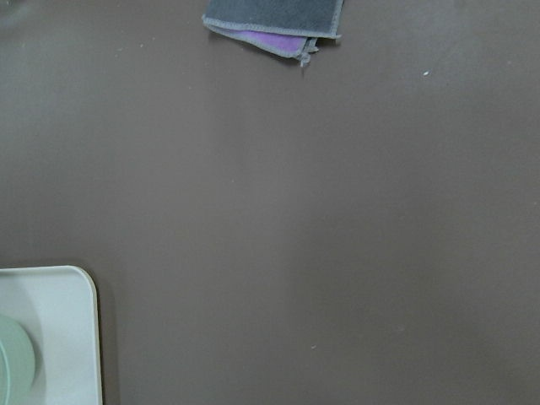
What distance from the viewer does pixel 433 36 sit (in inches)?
13.09

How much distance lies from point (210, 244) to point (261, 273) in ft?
0.20

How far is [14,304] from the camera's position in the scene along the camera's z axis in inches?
18.44

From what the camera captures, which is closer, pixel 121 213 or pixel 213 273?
pixel 213 273

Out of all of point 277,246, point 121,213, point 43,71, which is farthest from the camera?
point 43,71

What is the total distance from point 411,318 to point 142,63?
1.213 feet

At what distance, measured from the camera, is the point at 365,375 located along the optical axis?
0.34 m

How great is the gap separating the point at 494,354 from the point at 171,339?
0.969 feet

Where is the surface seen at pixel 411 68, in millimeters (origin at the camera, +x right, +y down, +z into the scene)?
(121, -115, 337)

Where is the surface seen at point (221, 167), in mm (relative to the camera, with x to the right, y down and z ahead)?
(-49, -34, 389)

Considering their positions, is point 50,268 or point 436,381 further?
point 50,268

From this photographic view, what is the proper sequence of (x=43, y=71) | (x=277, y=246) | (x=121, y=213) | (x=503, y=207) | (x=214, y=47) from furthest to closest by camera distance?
(x=43, y=71), (x=121, y=213), (x=214, y=47), (x=277, y=246), (x=503, y=207)

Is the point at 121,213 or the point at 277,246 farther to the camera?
the point at 121,213

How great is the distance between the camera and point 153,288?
1.344 ft

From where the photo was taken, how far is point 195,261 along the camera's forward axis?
39.5 cm

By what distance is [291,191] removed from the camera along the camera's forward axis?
0.36 m

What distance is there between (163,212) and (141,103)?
12.1 cm

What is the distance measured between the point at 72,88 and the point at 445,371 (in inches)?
18.88

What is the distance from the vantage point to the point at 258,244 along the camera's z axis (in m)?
0.37

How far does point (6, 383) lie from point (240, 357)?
10.05 inches

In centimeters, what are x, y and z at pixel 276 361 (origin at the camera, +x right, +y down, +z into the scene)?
(0.5, 15.0, 36.6)

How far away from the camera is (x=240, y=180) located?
382mm

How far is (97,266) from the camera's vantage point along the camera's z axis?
433 mm
